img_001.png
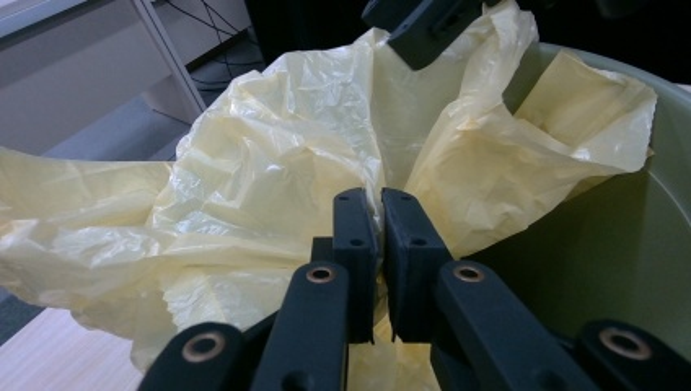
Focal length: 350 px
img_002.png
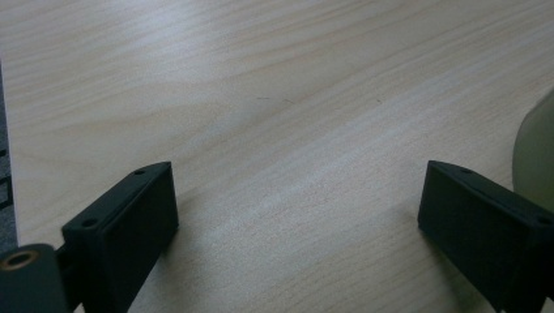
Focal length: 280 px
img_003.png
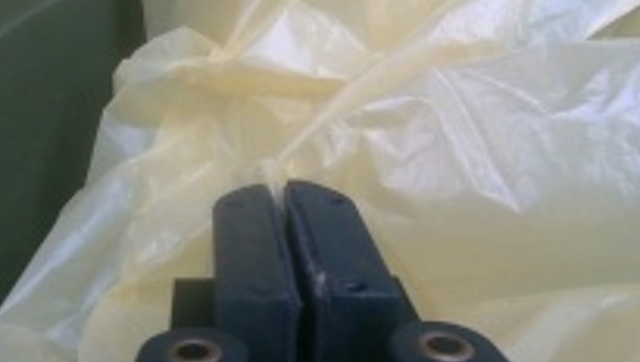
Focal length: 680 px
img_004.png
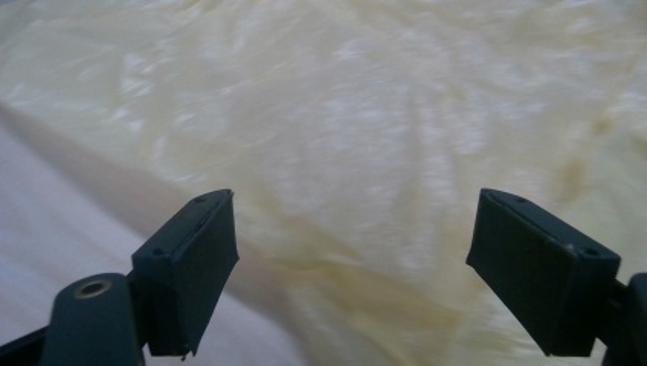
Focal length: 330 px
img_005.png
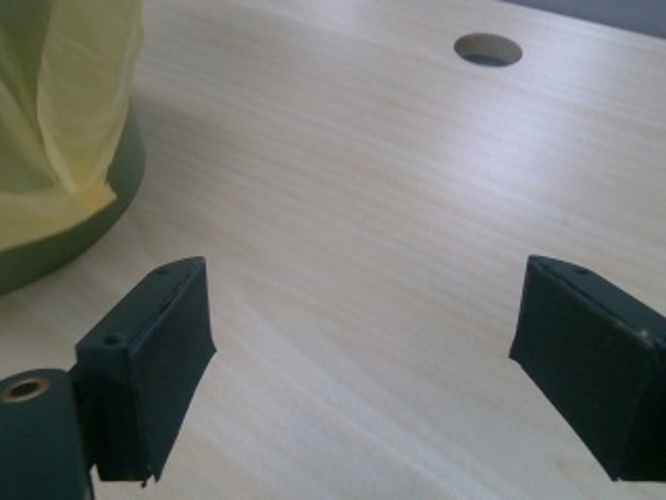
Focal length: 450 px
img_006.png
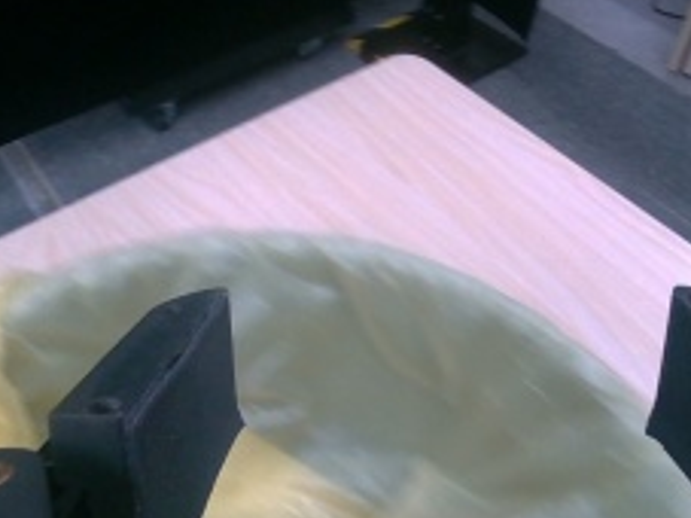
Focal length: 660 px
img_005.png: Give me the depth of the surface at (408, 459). Looks like 0.170 metres.
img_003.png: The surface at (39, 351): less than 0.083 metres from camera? no
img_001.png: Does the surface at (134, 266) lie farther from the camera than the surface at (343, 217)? yes
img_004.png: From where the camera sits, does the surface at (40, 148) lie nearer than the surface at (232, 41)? yes
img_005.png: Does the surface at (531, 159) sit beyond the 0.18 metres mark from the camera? yes
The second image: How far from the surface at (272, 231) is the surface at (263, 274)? Close to 0.015 metres.
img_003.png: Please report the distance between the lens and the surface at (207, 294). It's 0.085 metres away.
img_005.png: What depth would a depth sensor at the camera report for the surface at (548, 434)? It's about 0.177 metres away.
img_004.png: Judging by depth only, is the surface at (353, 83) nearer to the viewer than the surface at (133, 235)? no
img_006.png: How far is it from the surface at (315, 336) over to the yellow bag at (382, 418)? 0.036 metres or so.
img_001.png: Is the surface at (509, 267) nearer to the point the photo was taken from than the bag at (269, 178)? no
